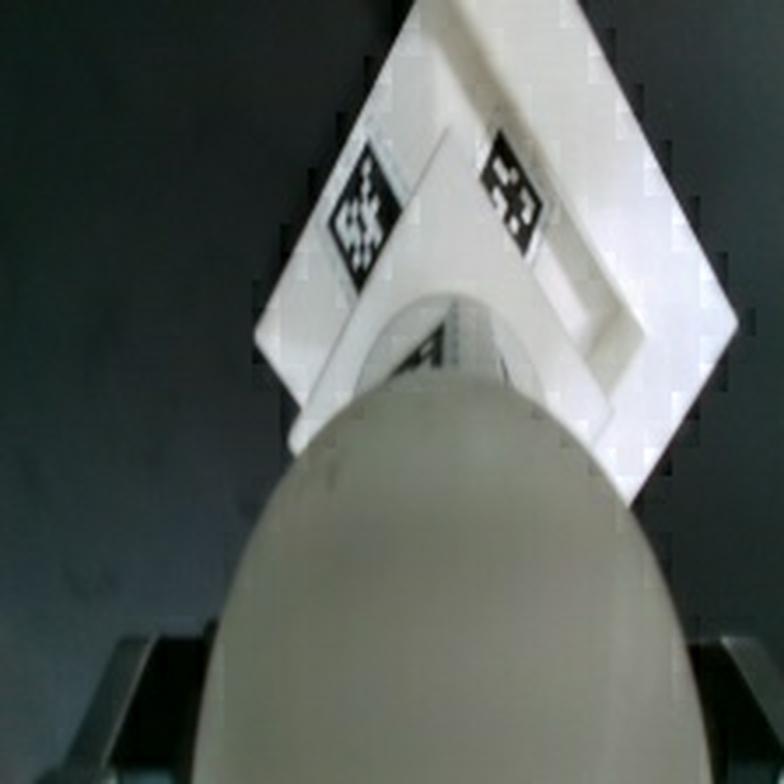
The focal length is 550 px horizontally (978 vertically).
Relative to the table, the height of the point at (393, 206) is 20 millimeters.
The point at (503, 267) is 62 millimeters above the table.
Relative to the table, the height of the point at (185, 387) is 0 millimeters.
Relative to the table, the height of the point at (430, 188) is 62 millimeters.
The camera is 188 millimeters above the table.
